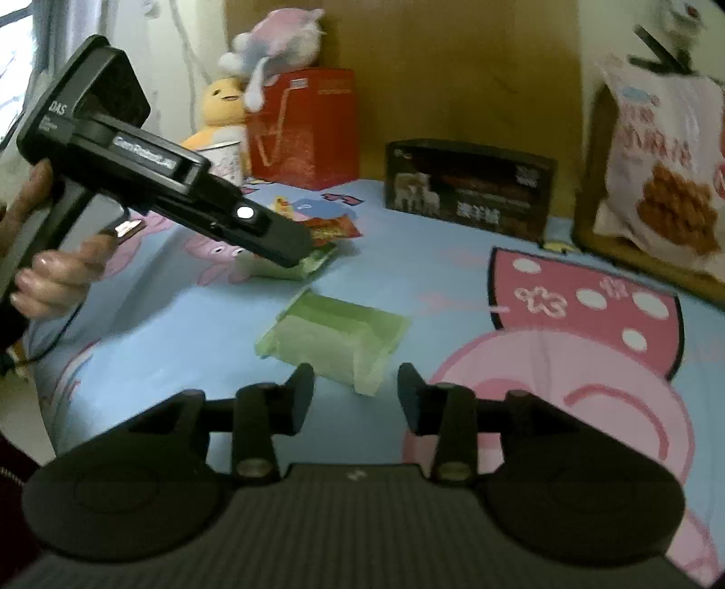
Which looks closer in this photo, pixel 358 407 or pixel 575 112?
pixel 358 407

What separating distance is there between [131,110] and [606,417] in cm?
35.4

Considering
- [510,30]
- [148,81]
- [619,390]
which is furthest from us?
[148,81]

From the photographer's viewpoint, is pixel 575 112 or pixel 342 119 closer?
pixel 575 112

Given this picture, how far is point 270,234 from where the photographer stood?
0.154m

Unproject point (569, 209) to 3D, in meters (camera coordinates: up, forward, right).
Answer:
(0.115, 0.399, 0.307)

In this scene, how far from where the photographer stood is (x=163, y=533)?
0.117ft

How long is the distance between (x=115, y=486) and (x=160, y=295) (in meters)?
0.268

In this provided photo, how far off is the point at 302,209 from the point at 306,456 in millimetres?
336

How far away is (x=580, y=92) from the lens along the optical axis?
0.308 metres

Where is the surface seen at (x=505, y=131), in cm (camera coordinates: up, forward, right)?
(22.6, 40.8, 21.6)

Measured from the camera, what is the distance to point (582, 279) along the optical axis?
0.248 metres

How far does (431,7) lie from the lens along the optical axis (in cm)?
35.8

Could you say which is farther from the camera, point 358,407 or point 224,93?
point 224,93

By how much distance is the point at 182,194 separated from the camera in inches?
4.82

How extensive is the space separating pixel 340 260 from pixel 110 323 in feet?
0.716

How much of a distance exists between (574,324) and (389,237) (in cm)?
19.8

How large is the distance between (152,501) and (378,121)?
0.579m

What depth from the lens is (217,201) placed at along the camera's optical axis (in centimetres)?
13.7

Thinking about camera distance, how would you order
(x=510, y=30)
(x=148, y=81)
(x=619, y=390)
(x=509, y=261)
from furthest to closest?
(x=148, y=81), (x=510, y=30), (x=509, y=261), (x=619, y=390)

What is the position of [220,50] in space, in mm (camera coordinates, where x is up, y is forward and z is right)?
(606, 643, -336)

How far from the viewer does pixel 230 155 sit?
531 millimetres

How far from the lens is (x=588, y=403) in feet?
0.475
